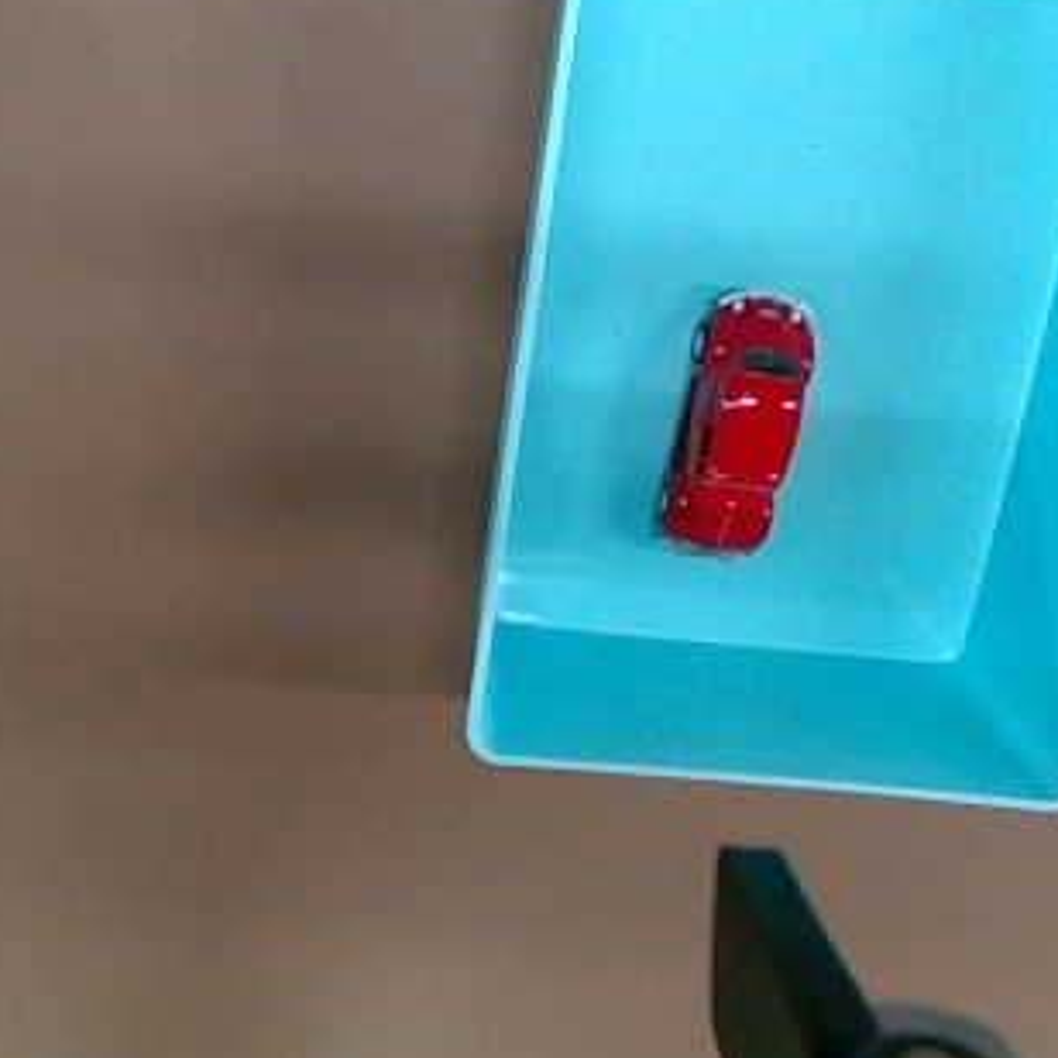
the car grasp width = 4.6 cm.
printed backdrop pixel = Not in frame.
